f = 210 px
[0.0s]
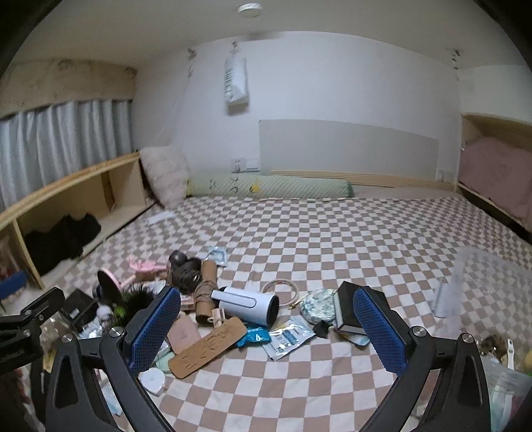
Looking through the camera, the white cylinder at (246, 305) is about 38 centimetres away.
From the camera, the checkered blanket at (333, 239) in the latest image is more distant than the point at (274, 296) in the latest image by 28 centimetres.
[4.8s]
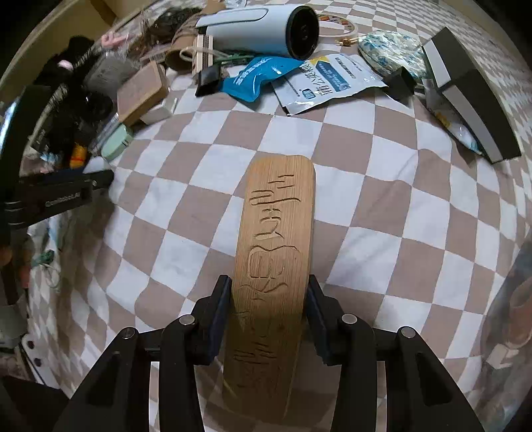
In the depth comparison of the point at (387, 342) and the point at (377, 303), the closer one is the point at (387, 342).
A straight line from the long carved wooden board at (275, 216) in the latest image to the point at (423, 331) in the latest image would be 13 centimetres long.
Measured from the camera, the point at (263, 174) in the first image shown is 116 centimetres away.
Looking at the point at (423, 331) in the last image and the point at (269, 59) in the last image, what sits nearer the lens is the point at (423, 331) in the last image.
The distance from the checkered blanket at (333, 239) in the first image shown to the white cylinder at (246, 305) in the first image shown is 41 centimetres.
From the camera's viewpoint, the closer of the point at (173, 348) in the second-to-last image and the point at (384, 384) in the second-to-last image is the point at (384, 384) in the second-to-last image.
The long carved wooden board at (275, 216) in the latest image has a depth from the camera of 12 centimetres.
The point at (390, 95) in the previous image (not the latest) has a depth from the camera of 84 centimetres.
